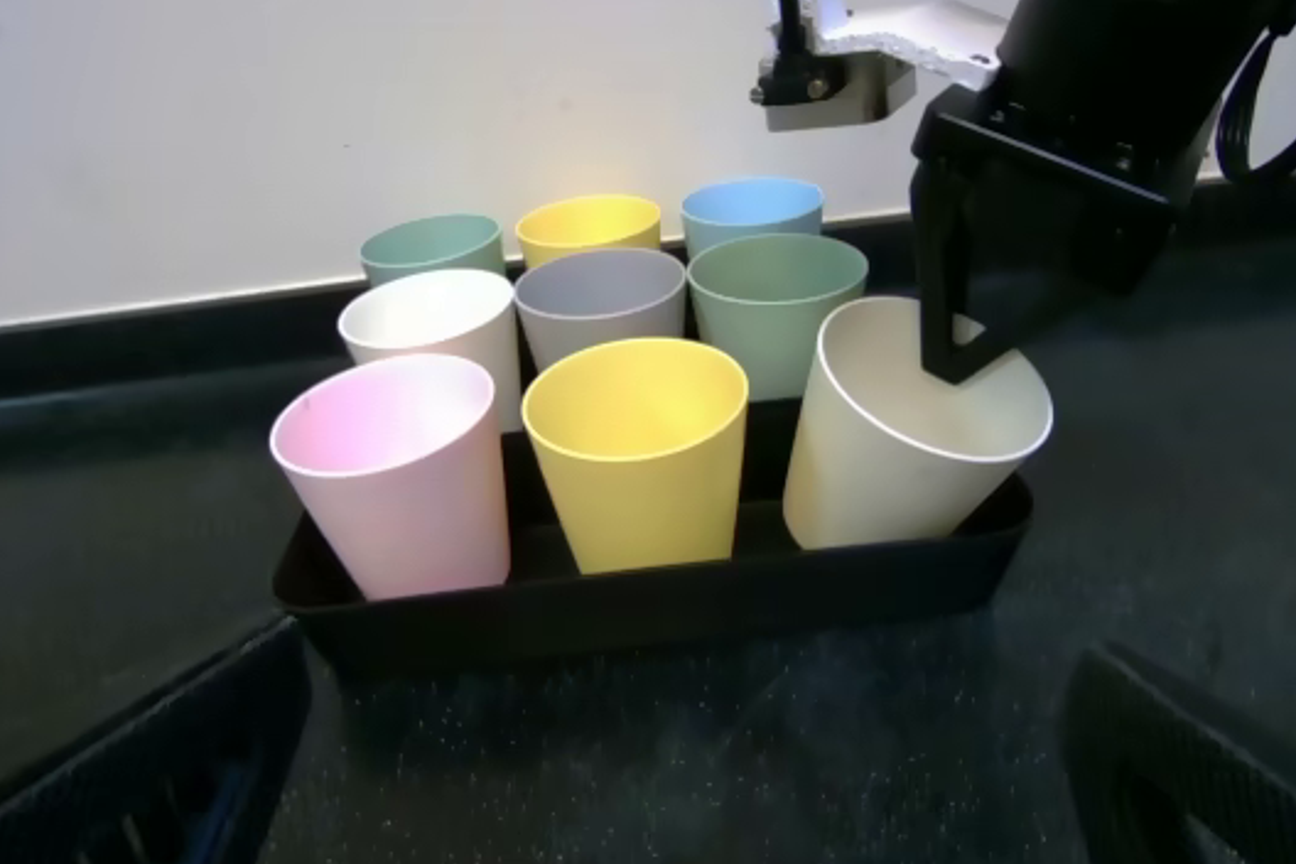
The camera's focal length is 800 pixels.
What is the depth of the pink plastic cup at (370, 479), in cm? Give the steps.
Actual span ≈ 6.9 cm
Endpoints: (294, 488), (502, 465)
Apparent span = √((502 - 294)² + (488 - 465)²) = 209 px
Depth = focal length · actual span / apparent span = 800 · 6.9 / 209 = 26.4 cm
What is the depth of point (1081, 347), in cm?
42.7
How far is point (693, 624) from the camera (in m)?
0.28
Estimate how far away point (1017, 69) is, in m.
0.20
